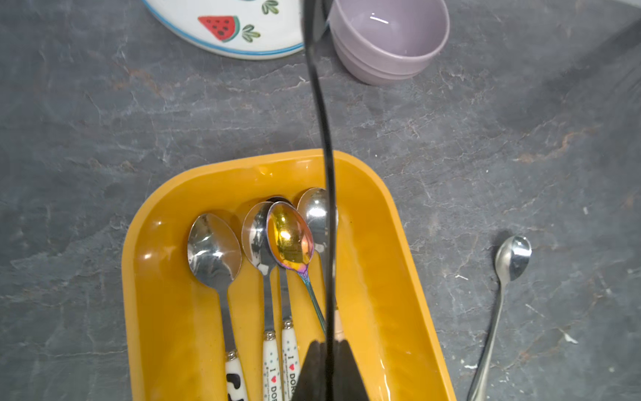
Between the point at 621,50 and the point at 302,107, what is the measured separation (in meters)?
0.57

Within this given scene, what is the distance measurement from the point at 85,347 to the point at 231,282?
0.10 m

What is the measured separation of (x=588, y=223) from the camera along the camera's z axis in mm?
295

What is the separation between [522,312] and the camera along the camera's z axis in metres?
0.24

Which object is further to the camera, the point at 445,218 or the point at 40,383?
the point at 445,218

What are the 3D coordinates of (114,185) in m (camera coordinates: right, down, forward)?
(-0.164, -0.011, 0.205)

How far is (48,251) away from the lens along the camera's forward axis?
18.4cm

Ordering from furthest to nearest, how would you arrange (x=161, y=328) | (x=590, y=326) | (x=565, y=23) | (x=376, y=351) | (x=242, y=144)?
(x=565, y=23) > (x=590, y=326) > (x=242, y=144) > (x=376, y=351) > (x=161, y=328)

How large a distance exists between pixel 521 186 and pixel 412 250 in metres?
0.17

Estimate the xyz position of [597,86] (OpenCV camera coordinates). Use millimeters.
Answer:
(424, -162, 373)

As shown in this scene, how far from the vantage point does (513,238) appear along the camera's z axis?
253 millimetres

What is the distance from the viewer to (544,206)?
28.8 centimetres

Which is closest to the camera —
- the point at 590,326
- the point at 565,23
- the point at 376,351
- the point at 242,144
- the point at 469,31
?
the point at 376,351

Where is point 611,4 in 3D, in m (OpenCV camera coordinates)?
(0.527, -0.331, 0.448)

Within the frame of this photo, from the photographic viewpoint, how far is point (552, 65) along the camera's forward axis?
14.29 inches

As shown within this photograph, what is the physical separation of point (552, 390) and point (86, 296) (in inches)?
16.17

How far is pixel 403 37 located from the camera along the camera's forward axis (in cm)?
27.1

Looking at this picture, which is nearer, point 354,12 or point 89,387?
point 89,387

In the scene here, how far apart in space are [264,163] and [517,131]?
0.33 meters

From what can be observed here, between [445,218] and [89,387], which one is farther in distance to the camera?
[445,218]

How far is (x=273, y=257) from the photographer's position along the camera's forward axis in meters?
0.20

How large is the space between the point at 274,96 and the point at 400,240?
0.18m

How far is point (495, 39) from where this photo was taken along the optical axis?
0.35 meters
